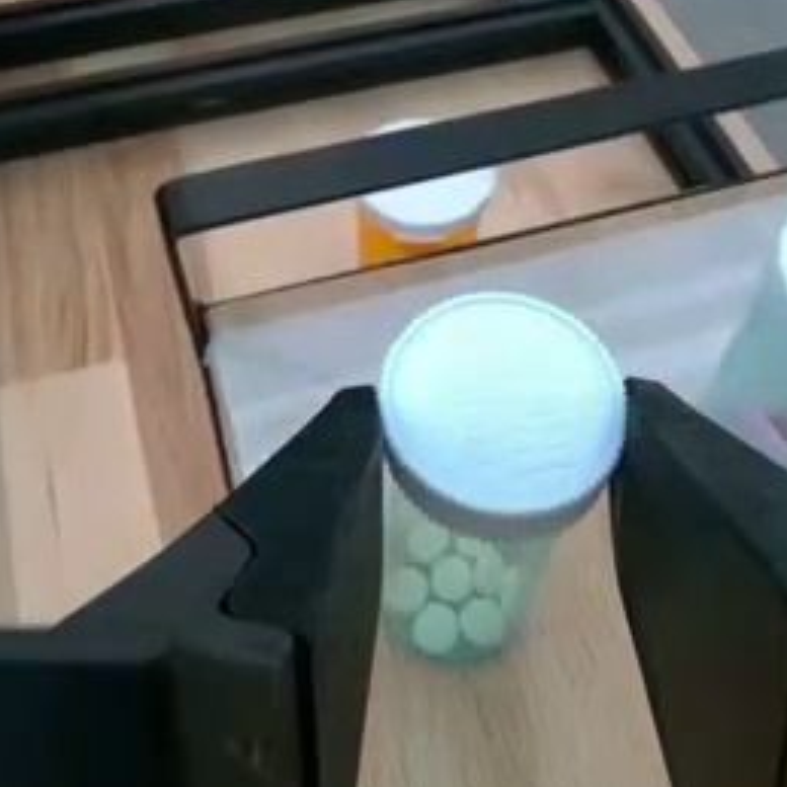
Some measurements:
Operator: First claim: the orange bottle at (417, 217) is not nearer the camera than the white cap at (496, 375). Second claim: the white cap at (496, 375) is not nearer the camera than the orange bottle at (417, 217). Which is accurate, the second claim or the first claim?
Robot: the first claim
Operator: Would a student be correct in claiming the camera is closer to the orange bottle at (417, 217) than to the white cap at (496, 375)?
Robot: no
